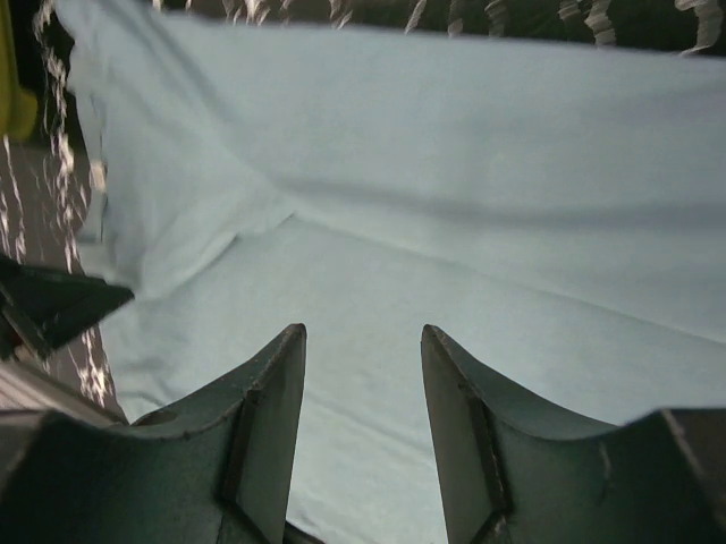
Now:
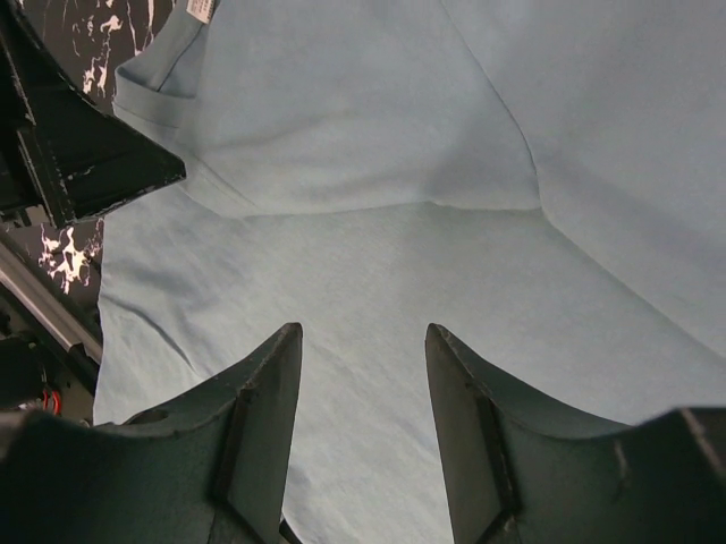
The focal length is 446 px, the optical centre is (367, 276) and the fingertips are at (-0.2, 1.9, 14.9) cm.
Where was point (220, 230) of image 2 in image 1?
[163, 312]
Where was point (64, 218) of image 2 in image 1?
[45, 353]
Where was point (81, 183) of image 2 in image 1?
[53, 328]
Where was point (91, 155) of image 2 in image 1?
[56, 307]
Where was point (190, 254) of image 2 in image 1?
[154, 338]
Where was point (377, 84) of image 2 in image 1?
[192, 182]
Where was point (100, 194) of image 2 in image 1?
[70, 328]
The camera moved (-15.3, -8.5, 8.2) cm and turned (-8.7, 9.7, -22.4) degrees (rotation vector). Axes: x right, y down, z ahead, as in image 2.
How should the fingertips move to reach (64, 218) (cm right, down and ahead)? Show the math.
Same point in image 1: (45, 353)
Lens distortion: small
With the camera's turn undone = (45, 353) rotated by (8.7, -9.7, 22.4) degrees = (-81, 127)
Shift in x = -81 − 64 = -145 px
Pixels from centre = -81 − 367 = -448 px
Depth = (focal length × move right − pixels from centre × move ahead) / shift = (446 × (-15.3) − (-448) × 8.2) / (-145) = (-6823.8 − (-3673.6)) / (-145) = -3150.2 / (-145) = 21.7 cm
Right of the camera ≈ -15.0 cm
Down from the camera ≈ -2.9 cm
From the fingertips = (right, down, depth) − fingertips = (-15.0, -2.9, 21.7) − (-0.2, 1.9, 14.9) = (-14.8, -4.8, 6.8) cm
Would closing now pinch that exact spot? no
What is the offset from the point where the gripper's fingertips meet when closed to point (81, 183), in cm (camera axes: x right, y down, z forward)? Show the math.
Same point in image 1: (53, 328)
Lens distortion: small
With the camera's turn undone = (53, 328) rotated by (8.7, -9.7, 22.4) degrees = (-63, 103)
Shift in x = -63 − 81 = -144 px
Pixels from centre = -63 − 367 = -430 px
Depth = (focal length × move right − pixels from centre × move ahead) / shift = (446 × (-15.3) − (-430) × 8.2) / (-144) = (-6823.8 − (-3526)) / (-144) = -3297.8 / (-144) = 22.9 cm
Right of the camera ≈ -15.0 cm
Down from the camera ≈ -4.9 cm
From the fingertips = (right, down, depth) − fingertips = (-15.0, -4.9, 22.9) − (-0.2, 1.9, 14.9) = (-14.8, -6.8, 8.0) cm
Would closing now pinch that exact spot? no
